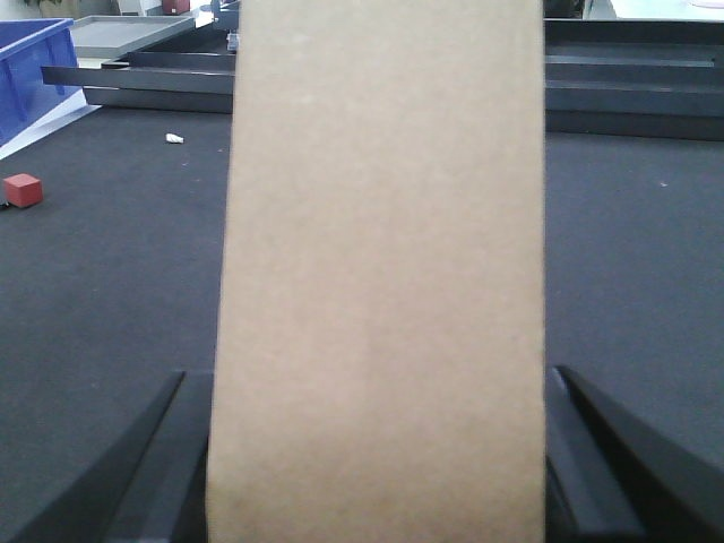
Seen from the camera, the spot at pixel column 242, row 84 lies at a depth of 8.8 cm.
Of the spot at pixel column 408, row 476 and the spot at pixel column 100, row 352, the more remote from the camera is the spot at pixel column 100, row 352.
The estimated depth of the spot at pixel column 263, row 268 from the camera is 8.5 cm.
